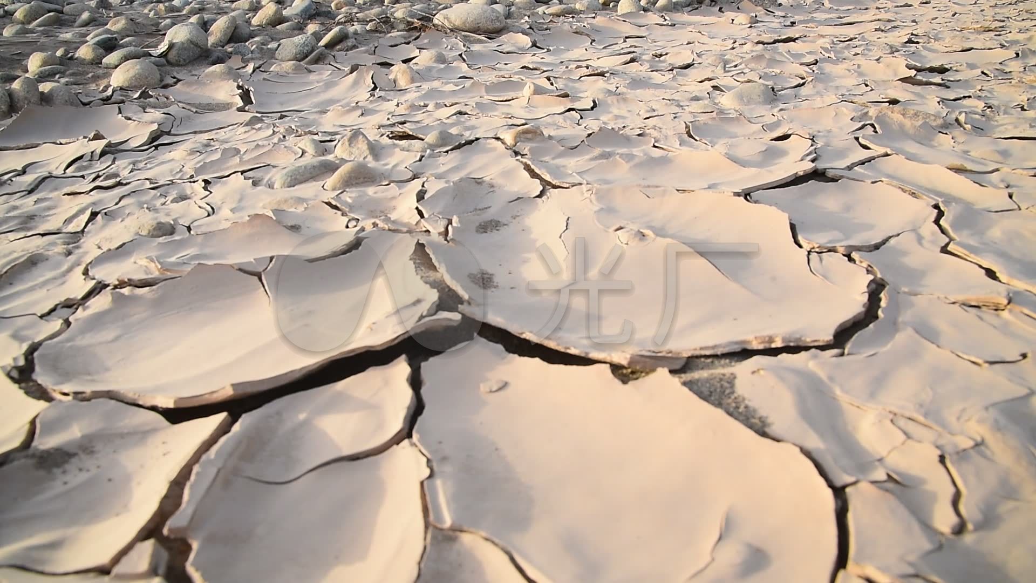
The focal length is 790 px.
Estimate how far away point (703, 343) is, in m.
0.444
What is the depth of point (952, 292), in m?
0.490
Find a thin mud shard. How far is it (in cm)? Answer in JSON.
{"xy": [641, 275], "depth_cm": 51.0}
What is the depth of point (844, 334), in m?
0.449
